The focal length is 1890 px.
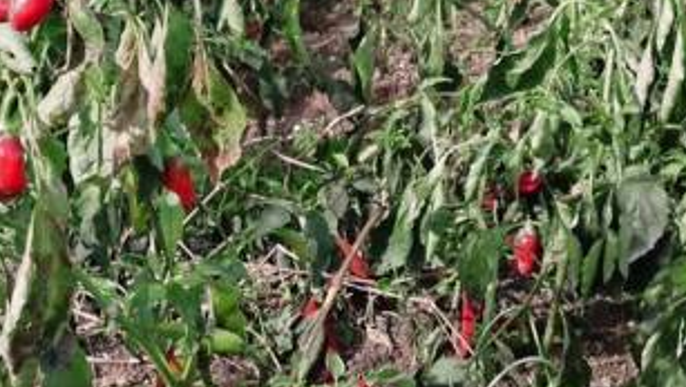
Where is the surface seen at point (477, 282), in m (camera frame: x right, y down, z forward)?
(0.17, 0.11, 2.40)

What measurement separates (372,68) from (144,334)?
993 mm

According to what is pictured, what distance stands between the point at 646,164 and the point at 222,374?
976mm

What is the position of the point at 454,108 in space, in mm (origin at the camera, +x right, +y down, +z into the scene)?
(162, -123, 2743)

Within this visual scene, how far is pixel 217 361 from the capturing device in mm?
3147

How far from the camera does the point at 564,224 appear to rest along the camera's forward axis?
2.37 meters

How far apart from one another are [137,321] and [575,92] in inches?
27.8

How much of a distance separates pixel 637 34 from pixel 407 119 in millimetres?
664

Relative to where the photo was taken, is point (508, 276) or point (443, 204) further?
point (508, 276)

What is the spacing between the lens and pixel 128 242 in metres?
2.97

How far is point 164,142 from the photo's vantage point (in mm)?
2012

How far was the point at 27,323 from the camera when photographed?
1.71m

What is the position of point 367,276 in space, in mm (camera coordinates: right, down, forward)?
(36, 123, 2816)

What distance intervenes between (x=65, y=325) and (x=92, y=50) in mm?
265

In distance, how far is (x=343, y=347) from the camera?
3.11 metres

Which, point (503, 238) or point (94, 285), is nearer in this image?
point (94, 285)

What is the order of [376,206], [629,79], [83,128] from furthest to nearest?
[376,206] > [629,79] > [83,128]

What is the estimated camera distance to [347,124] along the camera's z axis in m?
3.34

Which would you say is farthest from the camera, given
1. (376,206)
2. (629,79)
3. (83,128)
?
(376,206)

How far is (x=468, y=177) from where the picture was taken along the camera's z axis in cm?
249

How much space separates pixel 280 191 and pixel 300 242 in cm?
22

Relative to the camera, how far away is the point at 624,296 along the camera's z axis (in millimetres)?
2917

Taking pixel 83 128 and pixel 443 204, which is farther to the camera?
pixel 443 204
